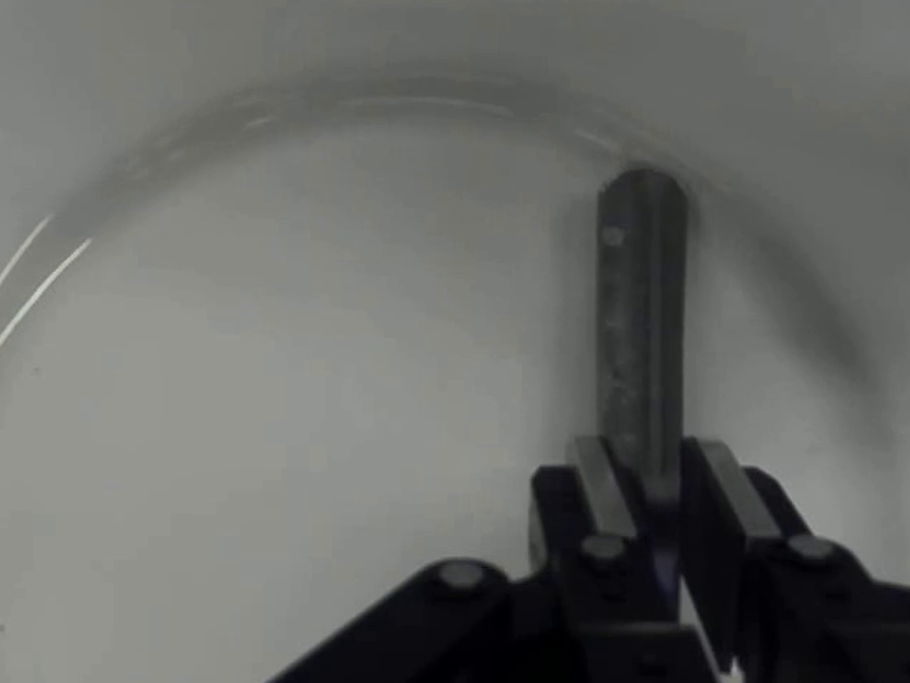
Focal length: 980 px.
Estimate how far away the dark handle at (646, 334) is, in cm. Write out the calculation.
True size ≈ 1.5 cm
Edges: (595, 334), (683, 334)
Size in the image = 683 − 595 = 88 px
Depth = focal length × true size / size in the image = 980 × 1.5 / 88 = 16.7 cm
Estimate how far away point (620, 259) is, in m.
0.173
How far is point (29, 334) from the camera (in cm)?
18.3
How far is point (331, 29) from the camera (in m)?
0.176
